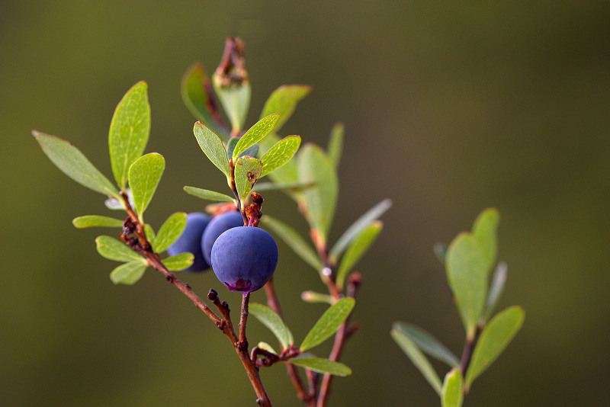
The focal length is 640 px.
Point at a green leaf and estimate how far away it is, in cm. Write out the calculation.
Pixel: (129, 131)
Endpoints: (119, 187), (141, 81)
Size in the image = √((141 − 119)² + (187 − 81)²) = 108 px
Physical size ≈ 1.5 cm
Distance from the camera = focal length × physical size ÷ size in the image = 640 × 1.5 ÷ 108 = 8.9 cm
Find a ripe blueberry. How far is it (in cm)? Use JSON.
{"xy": [244, 258], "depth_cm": 7.5}
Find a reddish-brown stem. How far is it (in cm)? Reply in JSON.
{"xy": [243, 322], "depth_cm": 7.4}
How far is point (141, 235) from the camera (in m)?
0.085
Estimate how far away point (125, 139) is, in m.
0.087
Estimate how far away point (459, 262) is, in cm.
10.8
